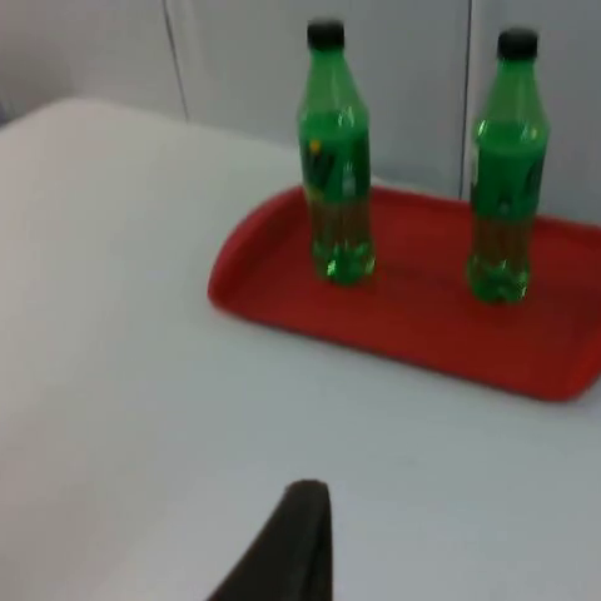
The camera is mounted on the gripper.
Q1. In the real world, how wide is the bottle near (512, 130)?
Options: 1.1 inches | 2.2 inches | 8.1 inches | 4.2 inches
A1. 2.2 inches

Q2. How much length does the bottle near (512, 130) have?
Options: 9.1 inches | 19.5 inches
A2. 9.1 inches

Q3. Give me the range from the camera to the red tray.
Options: 69.6 inches | 25.6 inches | 15.5 inches | 42.2 inches
A3. 25.6 inches

